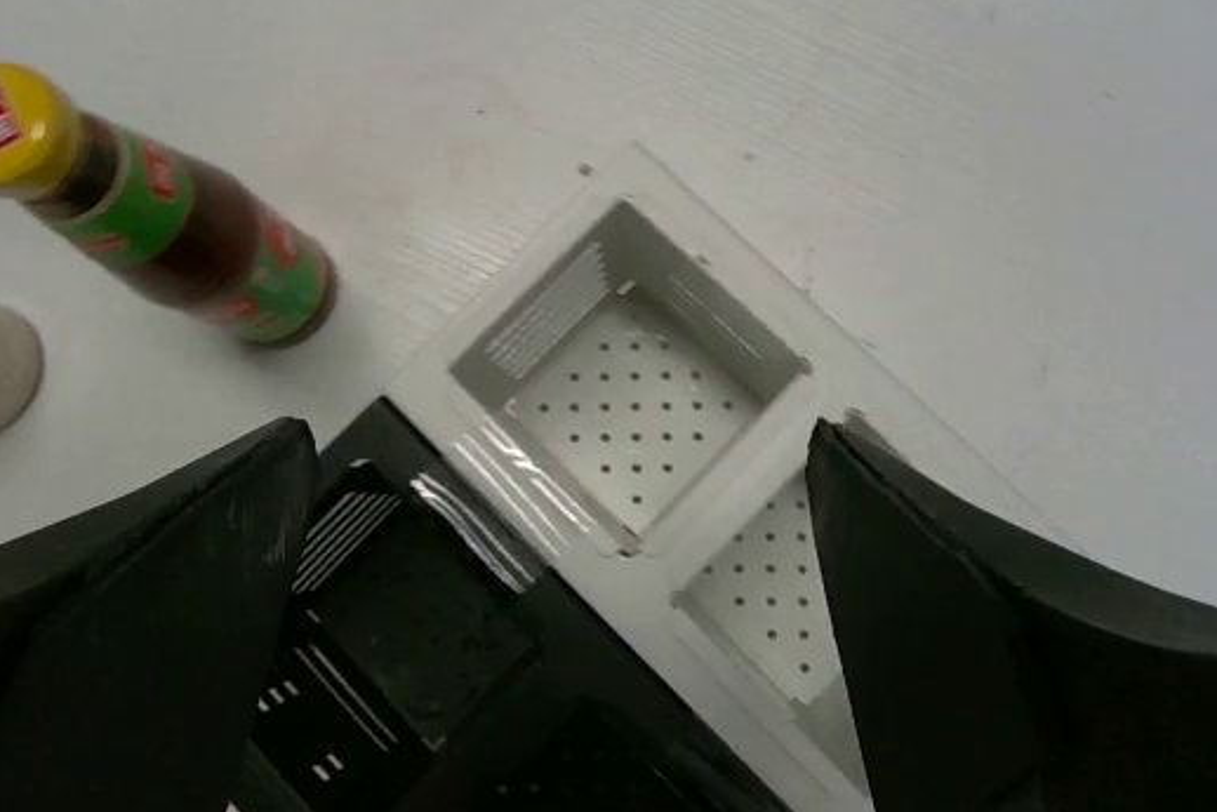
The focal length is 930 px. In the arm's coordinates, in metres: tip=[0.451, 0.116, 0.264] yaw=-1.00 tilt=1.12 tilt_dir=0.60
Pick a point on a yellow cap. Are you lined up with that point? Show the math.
Yellow cap: at (3, 125)
Going straight down, the gripper lands at: (594, 491)
Gap right in the picture ≈ -0.143 m
Gap up in the picture ≈ 0.082 m
Picture right, in the arm's axes = (cos(yaw), sin(yaw)) = (cos(-1.00), sin(-1.00)) = (0.540, -0.841)
Picture up, in the arm's axes = (-sin(yaw), cos(yaw)) = (0.841, 0.540)
Move = gap right × picture right + gap up × picture up = -0.143 × (0.540, -0.841) + 0.082 × (0.841, 0.540) = (-0.008, 0.165) m
Target = tip + move = (0.451, 0.116) + (-0.008, 0.165) = (0.443, 0.281) m
Length of the move = √((-0.008)² + 0.165²) = 0.165 m
Lined up (within 0.02 m)? 0.165 ≥ 0.02, so no
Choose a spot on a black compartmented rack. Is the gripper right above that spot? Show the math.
Black compartmented rack: at (464, 737)
Going straight down, the gripper lands at: (594, 491)
Gap right in the picture ≈ -0.034 m
Gap up in the picture ≈ -0.068 m
Picture right, in the arm's axes = (cos(yaw), sin(yaw)) = (cos(-1.00), sin(-1.00)) = (0.540, -0.841)
Picture up, in the arm's axes = (-sin(yaw), cos(yaw)) = (0.841, 0.540)
Move = gap right × picture right + gap up × picture up = -0.034 × (0.540, -0.841) + (-0.068) × (0.841, 0.540) = (-0.076, -0.008) m
Target = tip + move = (0.451, 0.116) + (-0.076, -0.008) = (0.375, 0.108) m
Length of the move = √((-0.076)² + (-0.008)²) = 0.076 m
Lined up (within 0.02 m)? 0.076 ≥ 0.02, so no
